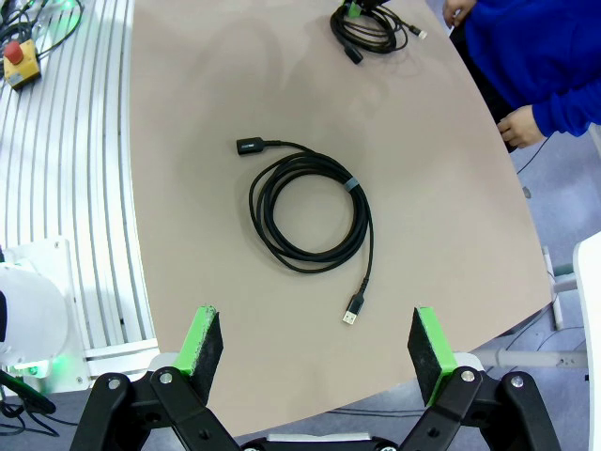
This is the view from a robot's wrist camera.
point [333, 275] camera depth - 395 mm.
dist point [333, 275] to point [590, 235] - 2492 mm.
point [41, 194] range from camera - 465 mm.
point [496, 272] distance to camera - 455 mm.
line length point [71, 66] to point [41, 194] - 290 mm.
point [74, 413] observed depth - 907 mm.
